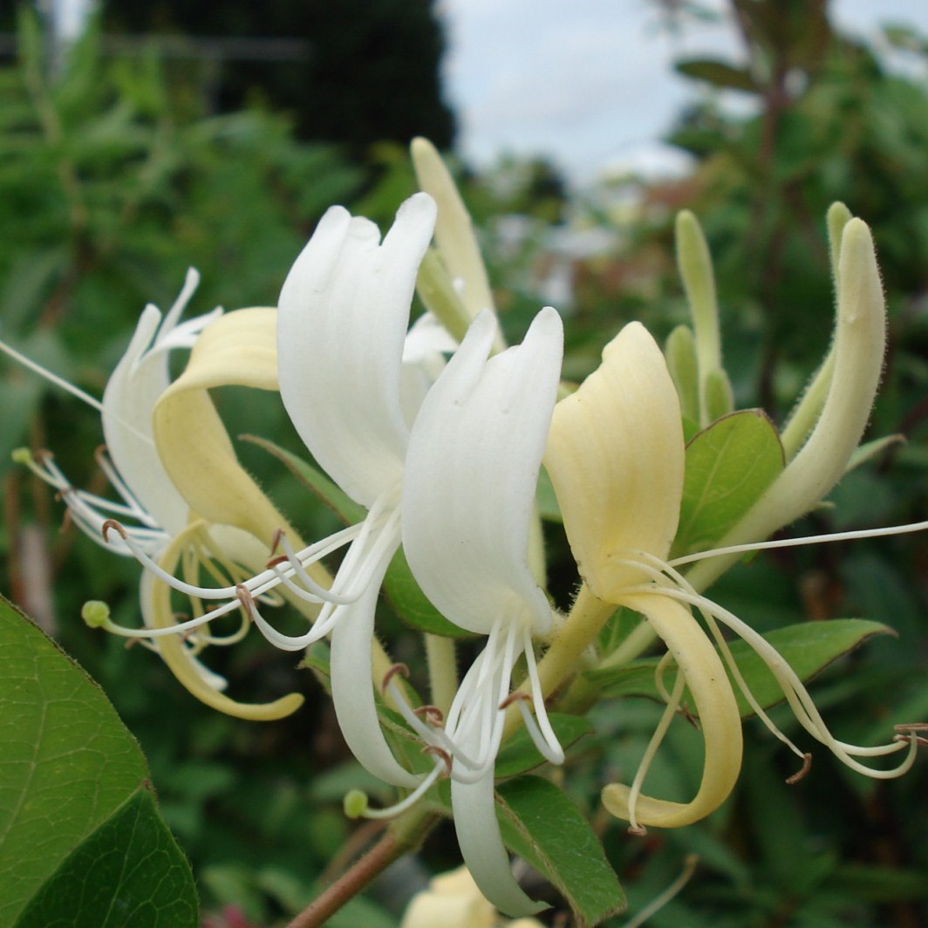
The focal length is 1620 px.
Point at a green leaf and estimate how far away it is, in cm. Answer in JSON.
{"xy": [753, 669], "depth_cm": 12.2}
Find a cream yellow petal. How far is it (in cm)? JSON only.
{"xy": [620, 461], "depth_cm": 10.2}
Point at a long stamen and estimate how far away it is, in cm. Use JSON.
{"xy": [776, 668], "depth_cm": 11.1}
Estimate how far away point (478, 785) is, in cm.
10.5
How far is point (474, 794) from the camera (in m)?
0.105
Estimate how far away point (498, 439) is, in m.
0.100
